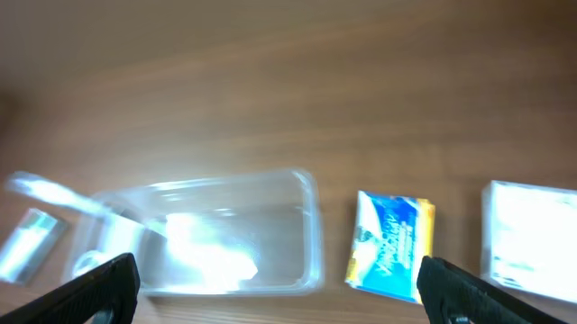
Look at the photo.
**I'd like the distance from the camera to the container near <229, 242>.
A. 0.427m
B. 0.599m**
A. 0.427m

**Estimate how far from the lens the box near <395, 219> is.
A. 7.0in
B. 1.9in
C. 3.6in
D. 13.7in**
D. 13.7in

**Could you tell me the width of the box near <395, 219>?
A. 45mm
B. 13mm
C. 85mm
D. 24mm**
C. 85mm

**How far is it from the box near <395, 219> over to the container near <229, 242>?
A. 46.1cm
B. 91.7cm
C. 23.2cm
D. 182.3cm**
C. 23.2cm

